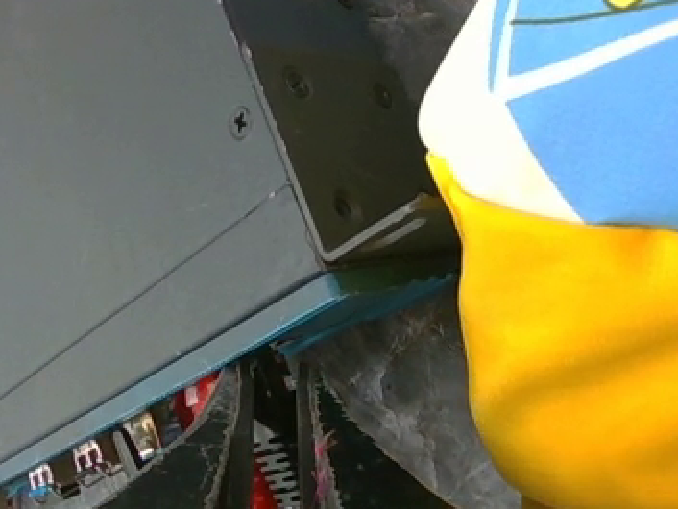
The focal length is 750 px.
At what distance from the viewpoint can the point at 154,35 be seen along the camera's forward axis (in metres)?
0.141

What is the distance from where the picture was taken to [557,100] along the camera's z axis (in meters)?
0.085

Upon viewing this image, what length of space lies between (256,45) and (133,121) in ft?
0.112

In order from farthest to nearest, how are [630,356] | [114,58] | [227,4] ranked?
1. [114,58]
2. [227,4]
3. [630,356]

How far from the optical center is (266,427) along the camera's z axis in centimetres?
14.8

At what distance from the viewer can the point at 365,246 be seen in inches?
4.62

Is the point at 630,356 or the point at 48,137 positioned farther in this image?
the point at 48,137

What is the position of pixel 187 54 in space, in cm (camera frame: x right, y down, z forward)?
(-2.8, -3.6, 13.6)

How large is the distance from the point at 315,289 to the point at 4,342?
11.5 cm

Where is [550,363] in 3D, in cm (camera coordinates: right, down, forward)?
(2.5, 1.3, 9.1)

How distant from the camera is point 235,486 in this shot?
89 millimetres

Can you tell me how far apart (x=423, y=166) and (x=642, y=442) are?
7.7 cm

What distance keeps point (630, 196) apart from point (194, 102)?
0.270ft

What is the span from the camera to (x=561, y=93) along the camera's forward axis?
85 millimetres

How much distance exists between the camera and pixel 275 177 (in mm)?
124

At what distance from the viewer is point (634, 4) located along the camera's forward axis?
82mm

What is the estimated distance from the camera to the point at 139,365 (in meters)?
0.155

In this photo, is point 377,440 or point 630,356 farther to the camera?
point 377,440

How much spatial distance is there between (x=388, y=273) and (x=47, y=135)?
9.3 centimetres

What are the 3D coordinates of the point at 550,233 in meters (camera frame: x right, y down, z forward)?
(0.023, -0.002, 0.085)

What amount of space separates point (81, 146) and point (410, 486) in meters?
0.111

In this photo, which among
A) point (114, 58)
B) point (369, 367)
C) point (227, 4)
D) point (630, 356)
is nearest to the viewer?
point (630, 356)

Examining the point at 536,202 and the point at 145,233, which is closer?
the point at 536,202
